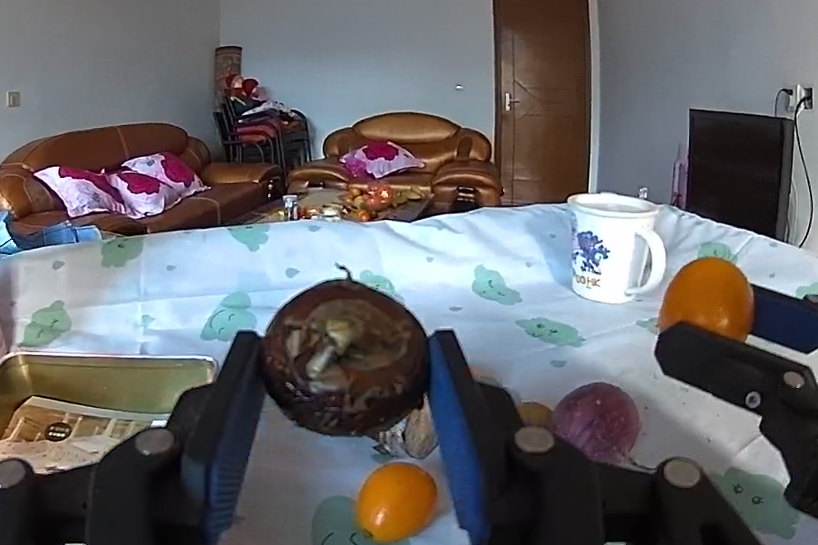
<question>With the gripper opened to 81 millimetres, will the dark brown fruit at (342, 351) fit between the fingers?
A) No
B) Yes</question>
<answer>B</answer>
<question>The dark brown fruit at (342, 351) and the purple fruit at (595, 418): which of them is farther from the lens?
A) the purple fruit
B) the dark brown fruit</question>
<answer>A</answer>
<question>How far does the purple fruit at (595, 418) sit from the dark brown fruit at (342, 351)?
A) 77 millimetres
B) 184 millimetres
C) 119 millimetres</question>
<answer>B</answer>
